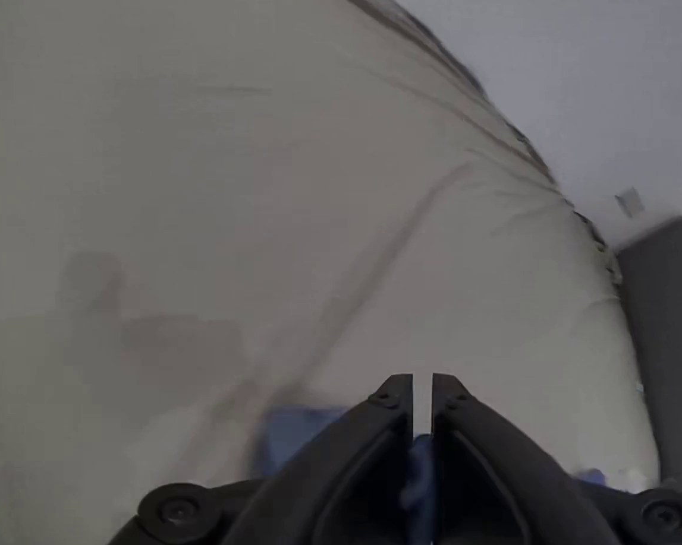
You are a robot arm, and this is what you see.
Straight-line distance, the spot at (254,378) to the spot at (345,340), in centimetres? About 10.0 centimetres.
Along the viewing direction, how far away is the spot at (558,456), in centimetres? About 44.1 centimetres.
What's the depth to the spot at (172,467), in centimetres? About 19.6 centimetres.
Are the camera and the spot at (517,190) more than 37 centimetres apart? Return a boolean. True
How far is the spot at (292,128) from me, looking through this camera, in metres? About 0.392 metres.
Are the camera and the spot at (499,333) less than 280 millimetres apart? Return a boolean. False
